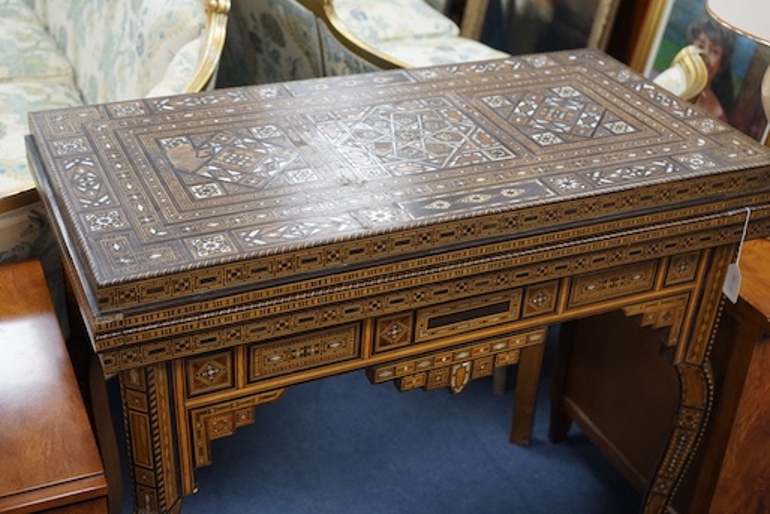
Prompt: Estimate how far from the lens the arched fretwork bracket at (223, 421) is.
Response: 1.95 meters.

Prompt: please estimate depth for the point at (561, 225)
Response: 1.97 meters.

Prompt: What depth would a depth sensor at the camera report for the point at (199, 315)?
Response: 1.82 meters.

